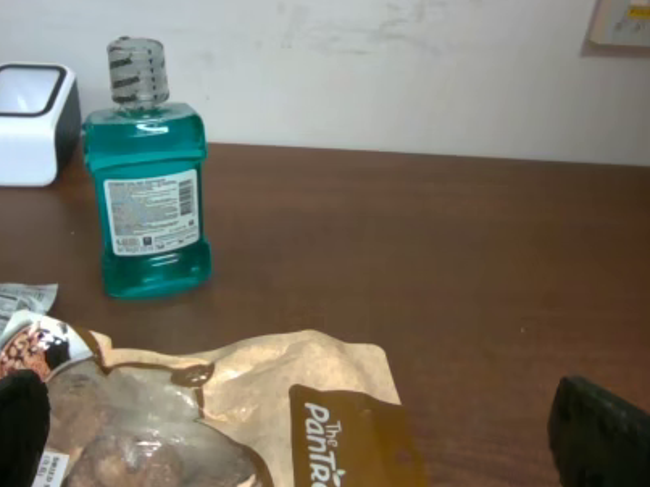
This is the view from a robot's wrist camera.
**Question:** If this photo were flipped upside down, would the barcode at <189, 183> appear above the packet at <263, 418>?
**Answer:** no

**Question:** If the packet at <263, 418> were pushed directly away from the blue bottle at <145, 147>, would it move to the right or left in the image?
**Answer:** right

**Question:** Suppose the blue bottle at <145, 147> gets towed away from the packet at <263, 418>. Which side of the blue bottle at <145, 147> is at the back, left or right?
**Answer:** right

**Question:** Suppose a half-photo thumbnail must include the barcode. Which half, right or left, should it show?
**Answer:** left

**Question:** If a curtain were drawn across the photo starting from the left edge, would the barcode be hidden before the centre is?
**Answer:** yes

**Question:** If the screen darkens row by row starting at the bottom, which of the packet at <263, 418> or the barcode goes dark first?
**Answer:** the packet

